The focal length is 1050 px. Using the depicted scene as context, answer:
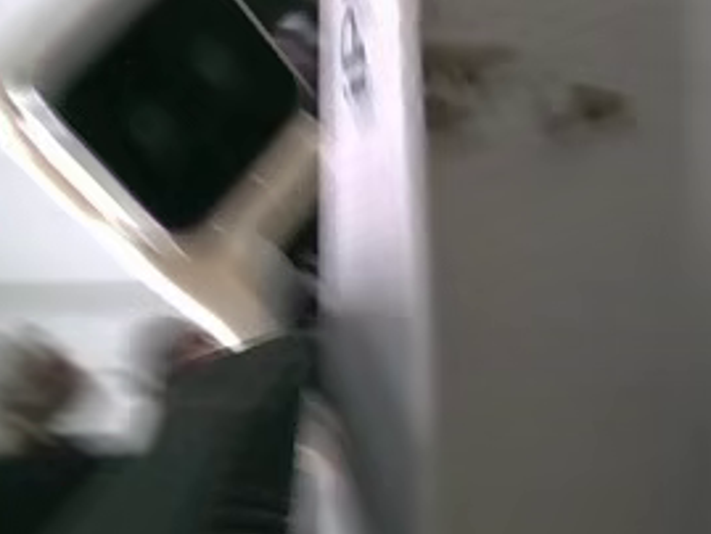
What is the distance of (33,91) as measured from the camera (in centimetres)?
18.4

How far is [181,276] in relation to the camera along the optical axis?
0.20 metres

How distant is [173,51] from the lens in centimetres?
19.6

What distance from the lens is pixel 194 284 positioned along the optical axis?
0.665 feet

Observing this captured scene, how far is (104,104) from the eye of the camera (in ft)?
0.62

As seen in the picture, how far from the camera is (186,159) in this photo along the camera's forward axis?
0.20 m
